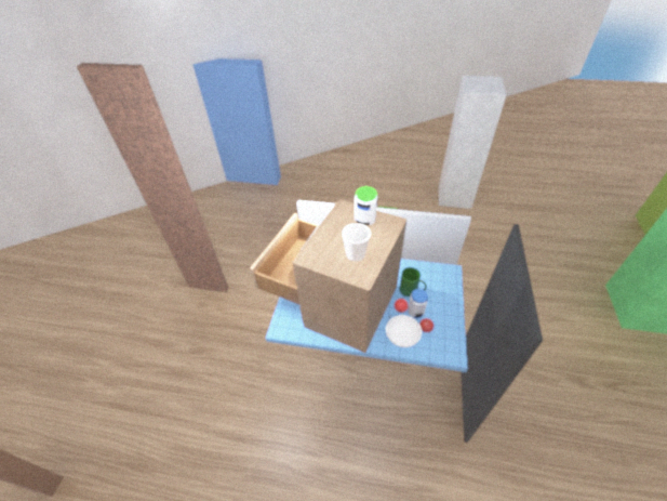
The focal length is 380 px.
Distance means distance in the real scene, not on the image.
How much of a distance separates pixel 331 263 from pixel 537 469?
5.249 feet

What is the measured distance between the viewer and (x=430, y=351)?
59.83 inches

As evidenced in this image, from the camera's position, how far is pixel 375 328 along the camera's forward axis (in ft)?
5.101

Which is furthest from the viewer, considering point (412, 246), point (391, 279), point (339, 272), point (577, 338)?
point (577, 338)

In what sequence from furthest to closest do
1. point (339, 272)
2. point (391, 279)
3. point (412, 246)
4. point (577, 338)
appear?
point (577, 338) > point (412, 246) > point (391, 279) > point (339, 272)

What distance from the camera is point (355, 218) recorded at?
1437mm

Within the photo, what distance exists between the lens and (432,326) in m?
1.546

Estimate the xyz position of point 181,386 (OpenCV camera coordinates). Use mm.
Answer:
(-915, 819, 2261)

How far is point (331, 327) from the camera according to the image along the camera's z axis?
59.10 inches

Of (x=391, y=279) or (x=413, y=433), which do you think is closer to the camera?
(x=391, y=279)

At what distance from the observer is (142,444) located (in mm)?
2046

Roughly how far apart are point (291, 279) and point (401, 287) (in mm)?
489

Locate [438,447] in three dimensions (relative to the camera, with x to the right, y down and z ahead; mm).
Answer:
(553, 1037, 1992)

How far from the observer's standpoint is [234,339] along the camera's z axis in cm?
247.2

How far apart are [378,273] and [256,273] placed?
51.5 cm

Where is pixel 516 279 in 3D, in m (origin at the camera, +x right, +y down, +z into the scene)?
(0.714, 0.115, 1.489)

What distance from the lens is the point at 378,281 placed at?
1.313 m

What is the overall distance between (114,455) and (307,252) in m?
1.678

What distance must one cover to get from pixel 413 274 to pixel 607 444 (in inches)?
56.02

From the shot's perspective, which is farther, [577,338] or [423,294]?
[577,338]

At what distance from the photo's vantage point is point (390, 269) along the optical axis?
4.779 ft

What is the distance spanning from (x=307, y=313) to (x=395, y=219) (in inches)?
19.86
